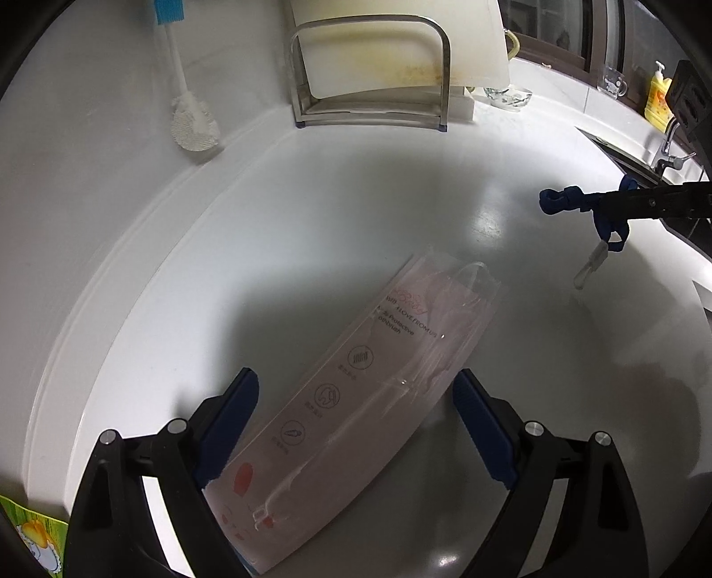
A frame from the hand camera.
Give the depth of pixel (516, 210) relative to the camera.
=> 8 inches.
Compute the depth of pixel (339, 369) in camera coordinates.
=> 5 inches.
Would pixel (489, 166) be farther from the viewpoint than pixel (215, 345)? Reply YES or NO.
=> YES.
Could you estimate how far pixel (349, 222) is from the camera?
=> 8 inches.
